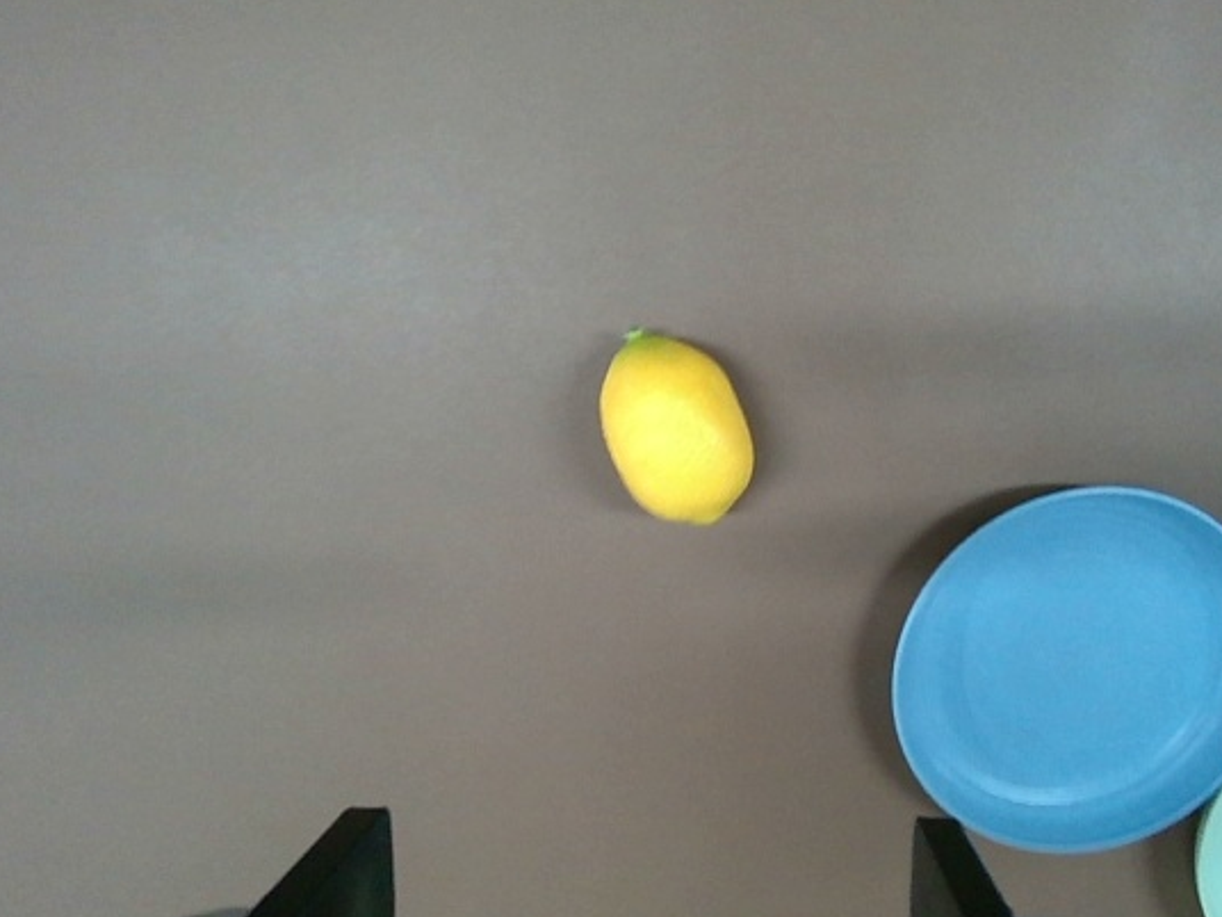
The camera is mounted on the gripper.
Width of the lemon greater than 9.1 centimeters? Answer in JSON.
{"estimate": false}
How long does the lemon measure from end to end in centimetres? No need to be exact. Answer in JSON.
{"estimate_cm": 9}
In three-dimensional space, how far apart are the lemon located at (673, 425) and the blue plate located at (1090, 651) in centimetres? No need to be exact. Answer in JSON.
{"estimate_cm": 26}
